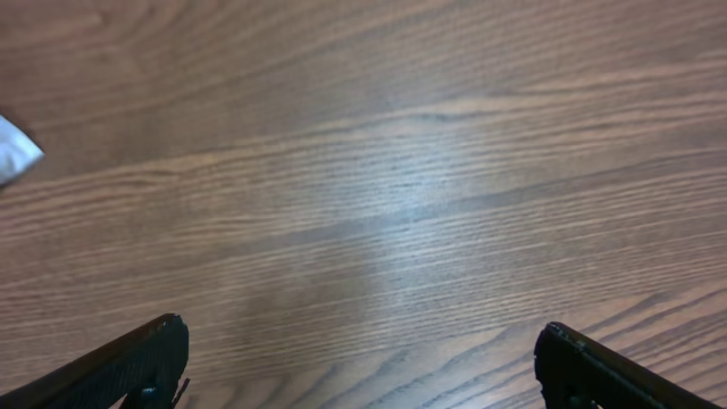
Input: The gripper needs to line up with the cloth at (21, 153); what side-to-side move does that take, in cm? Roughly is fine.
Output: Left 23 centimetres
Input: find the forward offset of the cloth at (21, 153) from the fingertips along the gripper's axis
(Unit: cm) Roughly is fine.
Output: Roughly 17 centimetres
